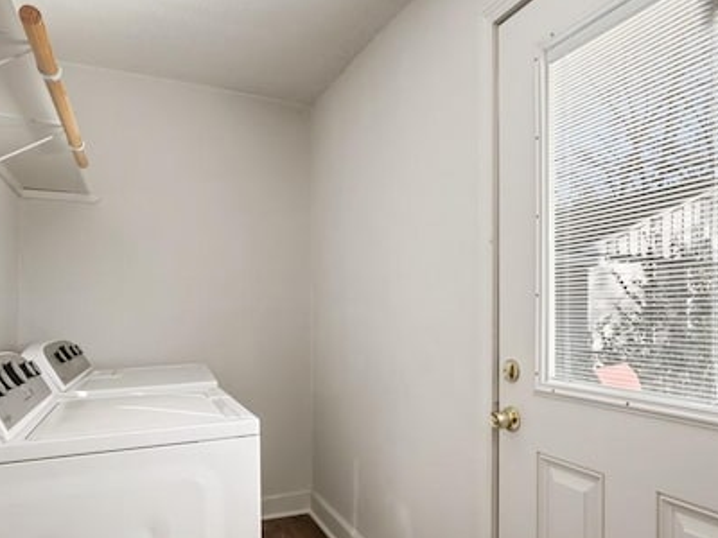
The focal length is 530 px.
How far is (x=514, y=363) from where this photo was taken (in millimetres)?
1387

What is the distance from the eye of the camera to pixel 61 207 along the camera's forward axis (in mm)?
2630

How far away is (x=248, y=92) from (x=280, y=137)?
0.27m

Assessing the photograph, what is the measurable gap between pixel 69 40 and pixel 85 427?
6.07 ft

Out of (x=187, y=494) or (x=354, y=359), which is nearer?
(x=187, y=494)

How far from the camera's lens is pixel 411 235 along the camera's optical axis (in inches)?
76.7

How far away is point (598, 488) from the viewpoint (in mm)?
1118

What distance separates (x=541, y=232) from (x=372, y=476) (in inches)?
54.9

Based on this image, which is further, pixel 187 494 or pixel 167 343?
pixel 167 343

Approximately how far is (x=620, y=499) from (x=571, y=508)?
16 centimetres

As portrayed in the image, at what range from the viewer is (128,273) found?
2.71 meters

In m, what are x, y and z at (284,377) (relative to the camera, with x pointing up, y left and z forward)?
(-0.61, 0.41, 2.94)

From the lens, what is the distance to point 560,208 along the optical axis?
127cm

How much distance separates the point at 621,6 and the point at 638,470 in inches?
38.8

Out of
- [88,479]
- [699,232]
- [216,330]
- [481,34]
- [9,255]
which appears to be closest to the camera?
[699,232]

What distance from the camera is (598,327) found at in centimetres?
115

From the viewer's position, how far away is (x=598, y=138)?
3.88 ft

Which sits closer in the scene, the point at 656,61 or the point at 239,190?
the point at 656,61

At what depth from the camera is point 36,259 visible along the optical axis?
8.44 feet

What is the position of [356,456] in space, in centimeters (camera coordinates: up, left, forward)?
(-87, 1, 238)

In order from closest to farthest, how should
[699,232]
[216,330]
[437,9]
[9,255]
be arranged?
[699,232], [437,9], [9,255], [216,330]

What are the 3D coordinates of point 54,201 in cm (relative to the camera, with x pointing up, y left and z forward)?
(30, 141, 262)

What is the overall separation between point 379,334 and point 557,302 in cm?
102
